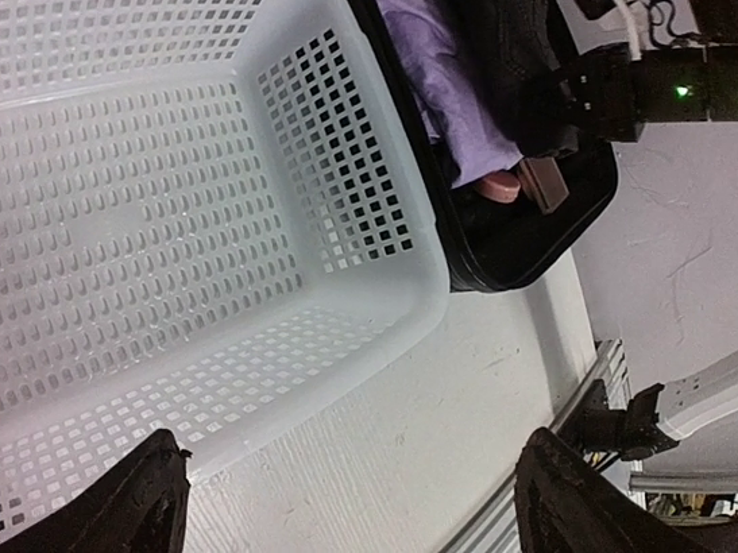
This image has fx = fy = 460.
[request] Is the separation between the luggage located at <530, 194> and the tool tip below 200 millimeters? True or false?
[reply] false
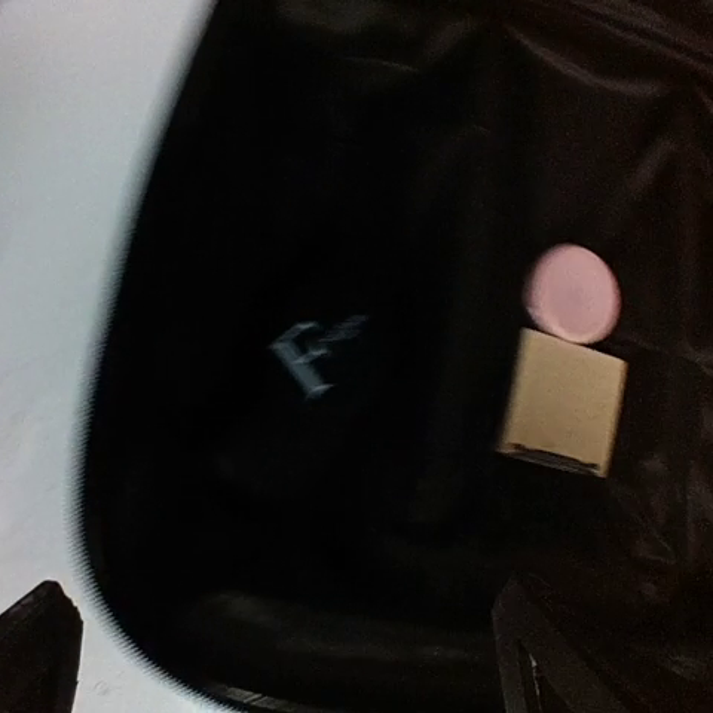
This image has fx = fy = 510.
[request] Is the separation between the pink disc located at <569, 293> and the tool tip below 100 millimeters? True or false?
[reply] false
